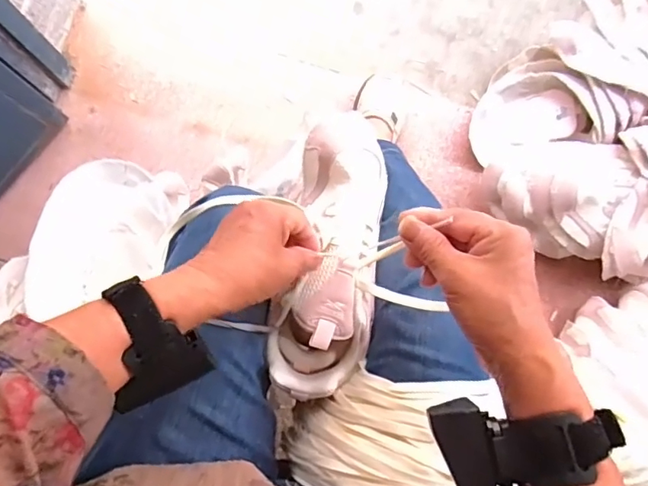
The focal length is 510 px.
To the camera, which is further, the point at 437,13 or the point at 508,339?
the point at 437,13

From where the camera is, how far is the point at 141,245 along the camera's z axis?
588mm

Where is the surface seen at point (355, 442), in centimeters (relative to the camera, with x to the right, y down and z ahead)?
(2.5, 15.7, 40.6)

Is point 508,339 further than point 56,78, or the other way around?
point 56,78

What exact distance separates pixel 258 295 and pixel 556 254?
25.07 inches

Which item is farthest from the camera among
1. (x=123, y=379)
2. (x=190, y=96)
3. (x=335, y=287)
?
(x=190, y=96)

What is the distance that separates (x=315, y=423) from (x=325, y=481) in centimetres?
4.9

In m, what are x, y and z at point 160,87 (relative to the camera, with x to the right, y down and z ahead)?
(-0.297, -0.283, 0.936)

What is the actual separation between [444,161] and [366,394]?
573 mm

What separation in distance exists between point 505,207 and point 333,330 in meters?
0.520

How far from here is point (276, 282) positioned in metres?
0.355

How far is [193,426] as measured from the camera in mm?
402

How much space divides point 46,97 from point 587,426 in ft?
3.108

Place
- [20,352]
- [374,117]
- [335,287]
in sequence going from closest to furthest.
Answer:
[20,352] < [335,287] < [374,117]

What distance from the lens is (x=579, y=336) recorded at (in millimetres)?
800

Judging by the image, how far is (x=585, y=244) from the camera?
809 mm

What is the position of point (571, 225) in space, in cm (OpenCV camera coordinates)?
(38.5, -2.8, 80.0)

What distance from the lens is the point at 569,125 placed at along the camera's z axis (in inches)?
34.02

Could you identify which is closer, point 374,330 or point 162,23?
point 374,330

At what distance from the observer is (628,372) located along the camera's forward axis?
0.722 metres

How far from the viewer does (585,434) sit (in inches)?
10.50

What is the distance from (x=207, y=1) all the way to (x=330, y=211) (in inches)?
29.85

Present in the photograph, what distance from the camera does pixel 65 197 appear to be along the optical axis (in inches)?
22.05
